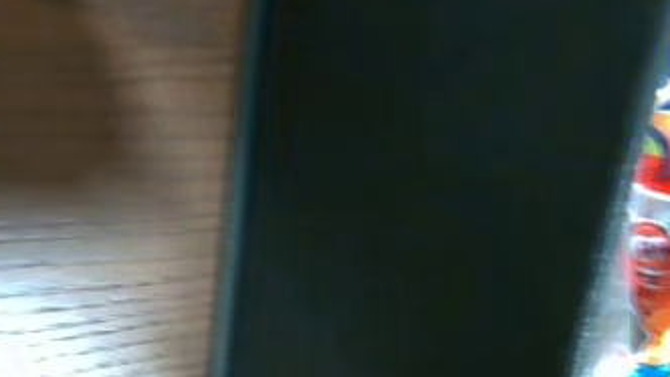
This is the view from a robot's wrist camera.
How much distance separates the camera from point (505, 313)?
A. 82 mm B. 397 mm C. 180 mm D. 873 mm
A.
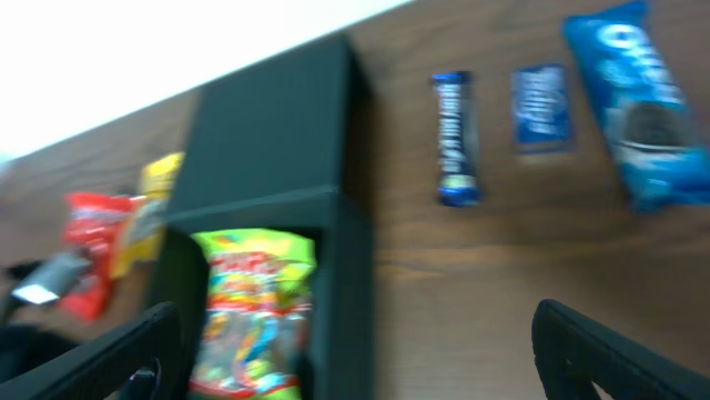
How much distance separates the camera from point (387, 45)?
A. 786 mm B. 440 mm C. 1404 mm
B.
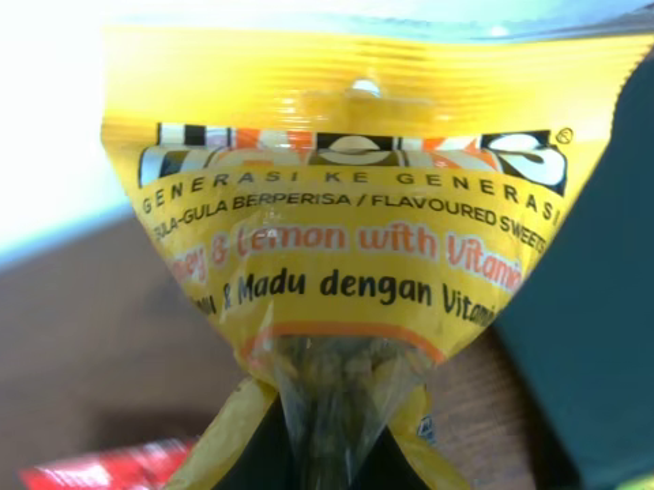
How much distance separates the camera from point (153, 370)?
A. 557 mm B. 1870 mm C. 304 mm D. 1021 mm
C.
